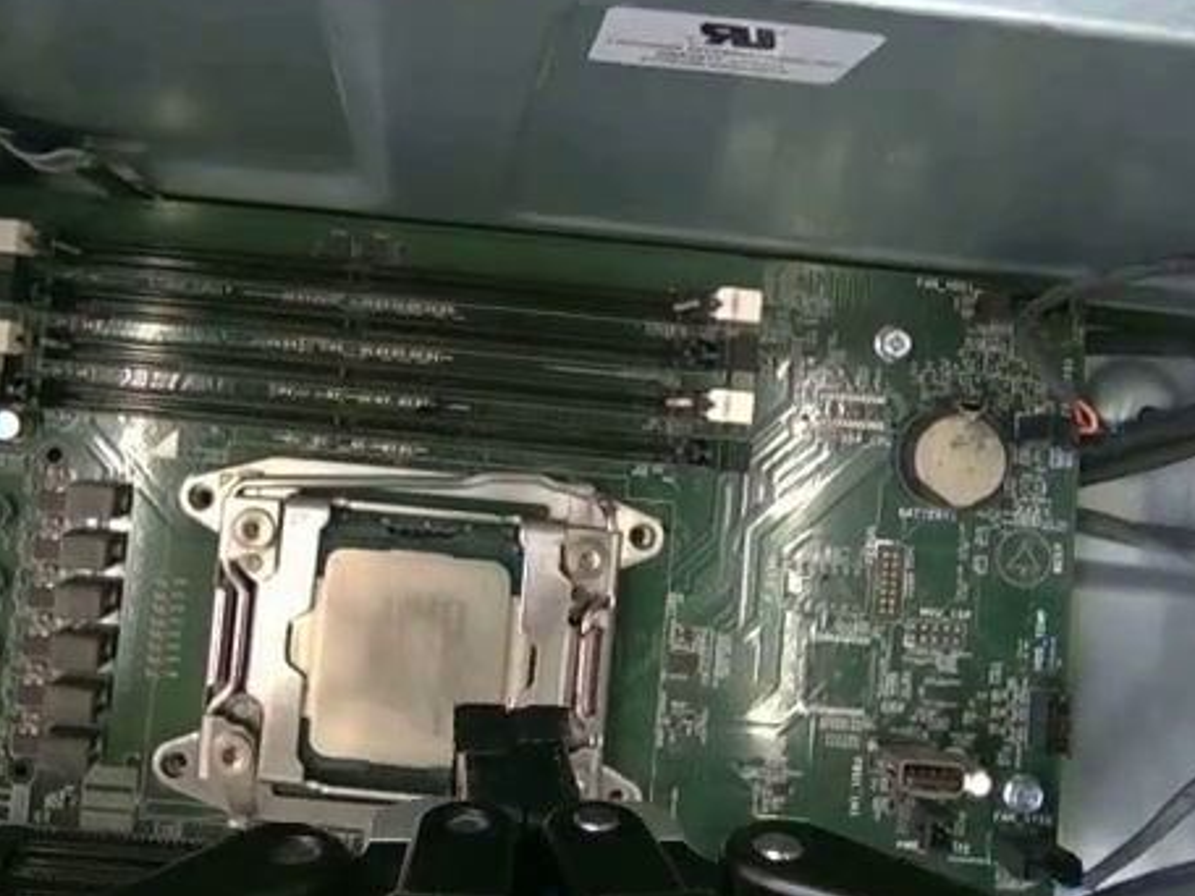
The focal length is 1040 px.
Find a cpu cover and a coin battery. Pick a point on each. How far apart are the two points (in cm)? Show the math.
Cpu cover: at (252, 601), depth ~ 21.4 cm
Coin battery: at (955, 457), depth ~ 22.0 cm
Gap across the image ~ 15.1 cm
Depth gap = 22.0 - 21.4 = 0.6 cm
Straight-line distance = sqrt(gap across the image**2 + depth gap**2) = sqrt(15.1**2 + 0.6**2) = 15.1 cm
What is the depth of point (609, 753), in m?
0.220
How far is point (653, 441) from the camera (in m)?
0.222
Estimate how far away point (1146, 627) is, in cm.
24.0
